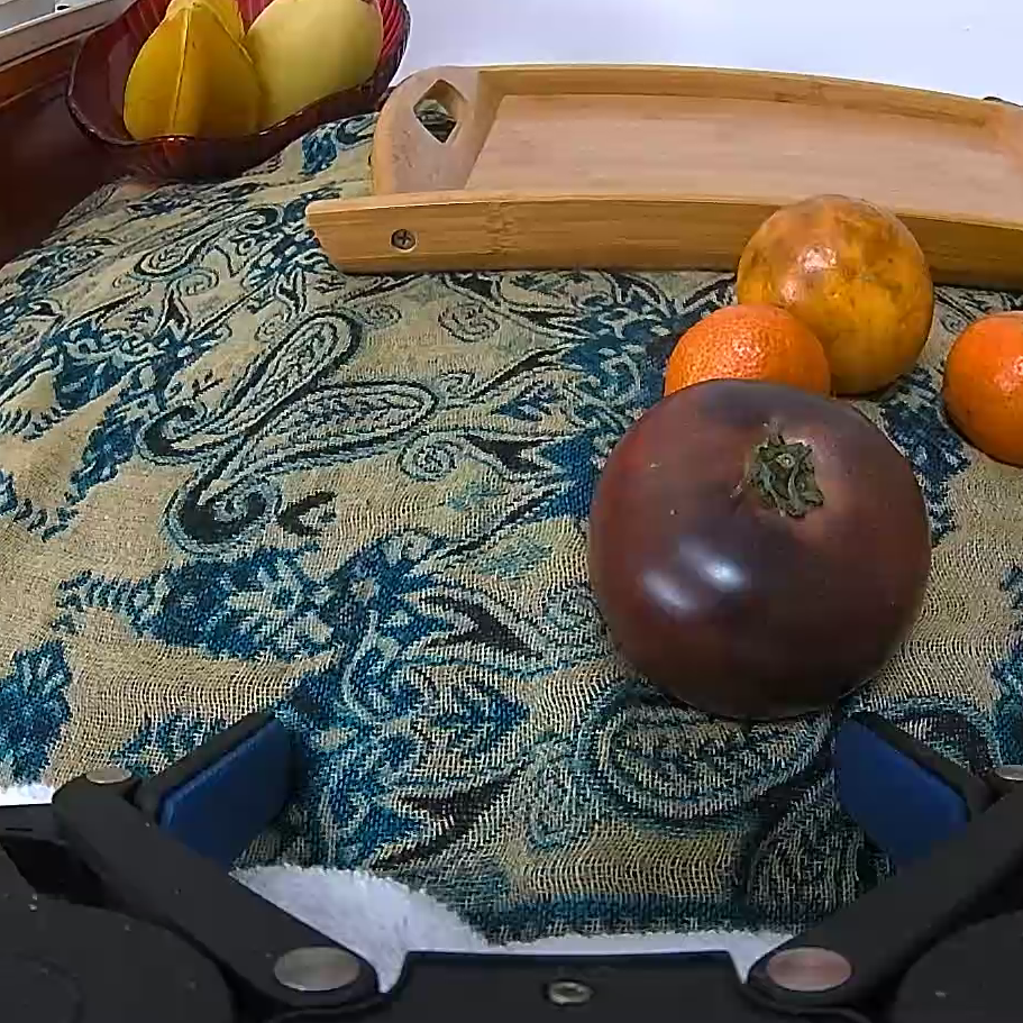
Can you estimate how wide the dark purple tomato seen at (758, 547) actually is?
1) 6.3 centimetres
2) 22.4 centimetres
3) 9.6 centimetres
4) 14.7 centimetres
1
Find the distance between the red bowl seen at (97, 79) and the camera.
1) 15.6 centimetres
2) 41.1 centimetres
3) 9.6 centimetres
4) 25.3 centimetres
2
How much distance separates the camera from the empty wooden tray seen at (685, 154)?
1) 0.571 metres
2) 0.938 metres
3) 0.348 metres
3
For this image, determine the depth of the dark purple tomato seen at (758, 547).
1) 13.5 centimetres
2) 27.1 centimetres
1
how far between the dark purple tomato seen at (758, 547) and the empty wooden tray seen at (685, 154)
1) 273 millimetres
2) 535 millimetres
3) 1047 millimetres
1
